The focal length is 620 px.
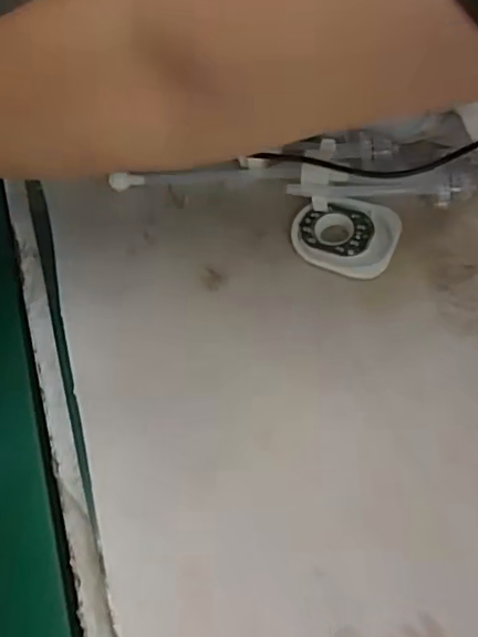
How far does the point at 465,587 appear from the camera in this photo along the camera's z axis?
0.872ft

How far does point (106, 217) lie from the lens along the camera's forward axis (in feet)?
1.21

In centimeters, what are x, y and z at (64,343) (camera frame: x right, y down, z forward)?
(-8.9, 0.8, 33.6)

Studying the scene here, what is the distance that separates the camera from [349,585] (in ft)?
0.89

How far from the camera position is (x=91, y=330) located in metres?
0.34

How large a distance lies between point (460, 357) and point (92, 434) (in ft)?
0.58

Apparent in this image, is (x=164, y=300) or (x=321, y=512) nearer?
(x=321, y=512)

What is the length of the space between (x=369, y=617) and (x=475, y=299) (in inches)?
5.85

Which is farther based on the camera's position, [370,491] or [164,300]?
[164,300]

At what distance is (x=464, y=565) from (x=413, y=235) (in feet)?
0.53

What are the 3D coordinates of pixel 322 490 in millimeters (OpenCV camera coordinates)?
(37, 70, 289)

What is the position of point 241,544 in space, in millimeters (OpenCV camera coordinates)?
(2, 88, 281)

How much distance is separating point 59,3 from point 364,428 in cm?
22.4

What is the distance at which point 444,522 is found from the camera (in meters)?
0.28

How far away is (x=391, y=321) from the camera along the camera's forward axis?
0.32m

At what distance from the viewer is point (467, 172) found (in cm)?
32.9

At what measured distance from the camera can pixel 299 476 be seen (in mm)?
293

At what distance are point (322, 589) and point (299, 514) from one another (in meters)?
0.03

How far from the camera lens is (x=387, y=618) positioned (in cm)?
26.5

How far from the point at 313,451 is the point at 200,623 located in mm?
79
